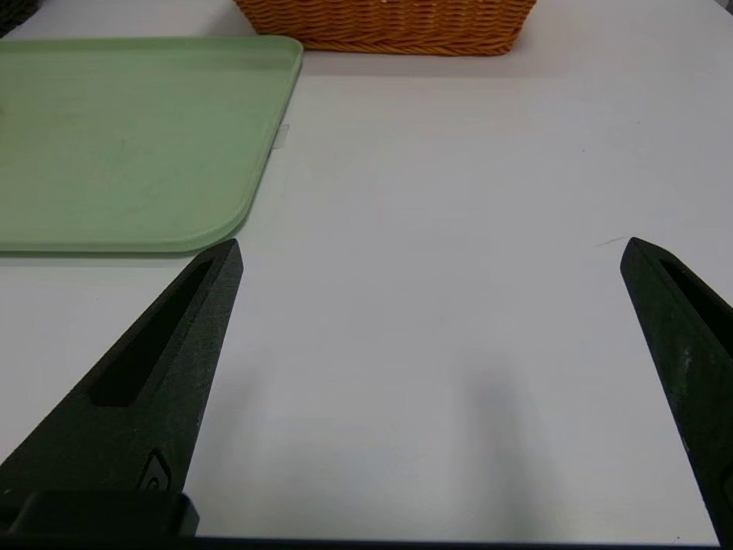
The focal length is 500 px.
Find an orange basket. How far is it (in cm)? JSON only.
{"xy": [446, 25], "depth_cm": 40.2}
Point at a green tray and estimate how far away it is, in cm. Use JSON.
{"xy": [108, 162], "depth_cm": 32.5}
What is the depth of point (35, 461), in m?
0.063
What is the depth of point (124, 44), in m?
0.440
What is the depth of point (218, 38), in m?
0.438
